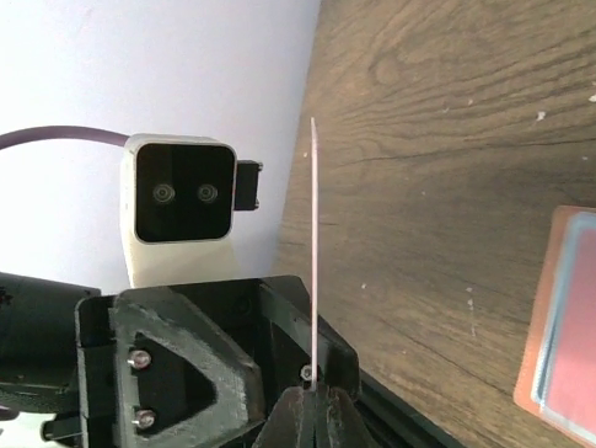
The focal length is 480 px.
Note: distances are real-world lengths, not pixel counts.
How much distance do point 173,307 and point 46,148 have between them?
583 millimetres

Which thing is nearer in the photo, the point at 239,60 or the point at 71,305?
the point at 71,305

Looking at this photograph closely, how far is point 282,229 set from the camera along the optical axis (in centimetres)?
67.6

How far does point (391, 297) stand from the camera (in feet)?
1.255

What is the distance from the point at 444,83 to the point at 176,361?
11.42 inches

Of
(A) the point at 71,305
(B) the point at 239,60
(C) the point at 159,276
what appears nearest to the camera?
(C) the point at 159,276

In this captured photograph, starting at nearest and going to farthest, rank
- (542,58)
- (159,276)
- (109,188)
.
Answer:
(159,276), (542,58), (109,188)

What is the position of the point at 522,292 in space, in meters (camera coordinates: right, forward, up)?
(0.123, 0.258, -0.037)

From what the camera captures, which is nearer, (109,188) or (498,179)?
(498,179)

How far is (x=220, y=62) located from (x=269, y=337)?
1.991 ft

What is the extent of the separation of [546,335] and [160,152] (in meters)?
0.202

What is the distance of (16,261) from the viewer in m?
0.640

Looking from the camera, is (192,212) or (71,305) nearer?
(192,212)

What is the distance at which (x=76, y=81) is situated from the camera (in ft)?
2.143

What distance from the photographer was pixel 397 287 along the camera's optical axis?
0.375 meters

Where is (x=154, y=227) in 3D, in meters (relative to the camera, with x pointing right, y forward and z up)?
(-0.059, 0.197, -0.001)

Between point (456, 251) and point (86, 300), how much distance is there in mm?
229

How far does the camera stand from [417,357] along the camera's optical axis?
336 millimetres

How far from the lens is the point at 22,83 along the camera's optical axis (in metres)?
0.633

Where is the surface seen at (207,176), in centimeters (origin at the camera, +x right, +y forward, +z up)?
(-3.8, 20.3, 2.0)

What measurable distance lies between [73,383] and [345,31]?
1.589 feet

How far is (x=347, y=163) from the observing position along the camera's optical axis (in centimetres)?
50.9

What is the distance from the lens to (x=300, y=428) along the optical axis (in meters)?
0.074
